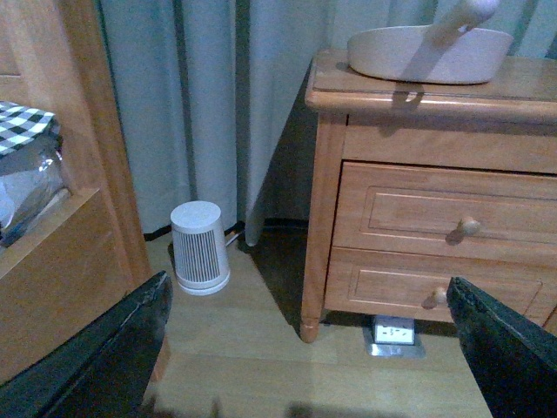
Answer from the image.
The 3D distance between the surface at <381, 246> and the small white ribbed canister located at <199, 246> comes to 41.7 centimeters.
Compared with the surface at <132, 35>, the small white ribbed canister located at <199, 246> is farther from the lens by 12.1 centimeters.
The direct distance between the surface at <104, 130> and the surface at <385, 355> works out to 63.3 centimeters.
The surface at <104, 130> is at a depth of 40.6 centimeters.
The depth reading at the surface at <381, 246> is 53.2 centimeters.
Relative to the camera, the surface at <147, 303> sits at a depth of 8.6 centimeters.
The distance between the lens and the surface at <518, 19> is 63.1 centimeters.
